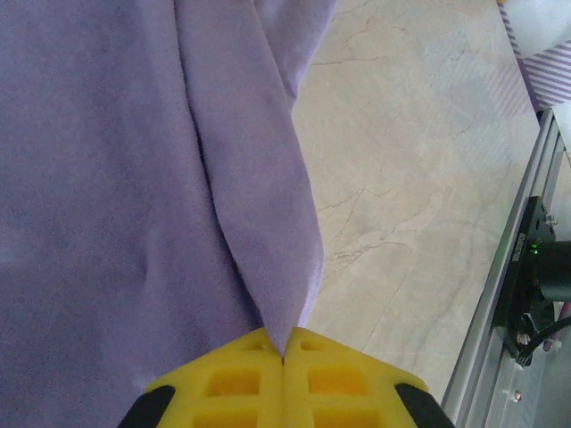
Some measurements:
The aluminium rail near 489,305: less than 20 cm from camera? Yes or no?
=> no
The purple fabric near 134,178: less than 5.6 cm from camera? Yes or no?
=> no
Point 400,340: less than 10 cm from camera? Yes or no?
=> no
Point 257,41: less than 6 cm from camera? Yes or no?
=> no
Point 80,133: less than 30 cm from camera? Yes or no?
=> yes
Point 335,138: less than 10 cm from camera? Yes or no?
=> no
